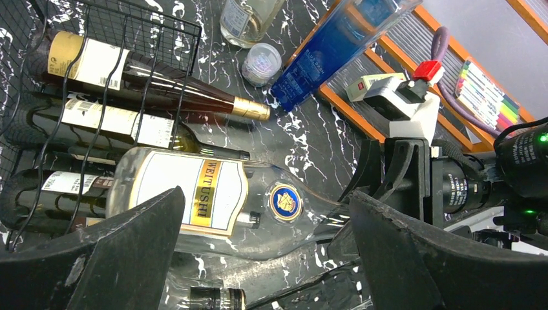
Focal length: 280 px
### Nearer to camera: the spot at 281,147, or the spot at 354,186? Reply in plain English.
The spot at 354,186 is nearer.

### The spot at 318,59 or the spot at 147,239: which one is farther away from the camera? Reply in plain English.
The more distant is the spot at 318,59.

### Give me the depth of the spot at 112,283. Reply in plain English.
That's 8.2 cm.

